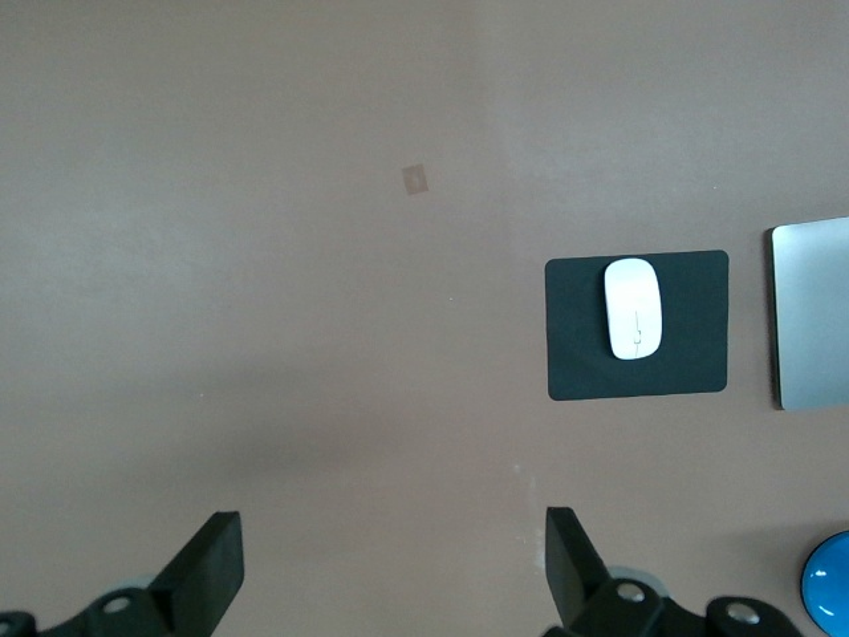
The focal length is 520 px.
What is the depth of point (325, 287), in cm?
57.5
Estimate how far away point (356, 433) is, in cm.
59.4
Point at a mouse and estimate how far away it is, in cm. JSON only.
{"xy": [632, 291], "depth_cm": 56.3}
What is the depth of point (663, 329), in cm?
57.7
